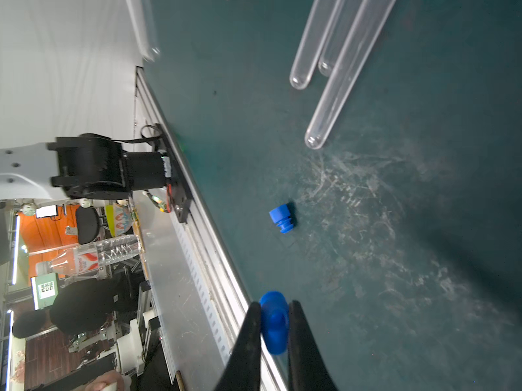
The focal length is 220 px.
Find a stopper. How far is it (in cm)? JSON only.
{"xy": [274, 325], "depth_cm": 8.4}
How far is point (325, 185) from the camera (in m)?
0.158
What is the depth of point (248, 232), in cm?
23.9
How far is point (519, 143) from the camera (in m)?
0.087
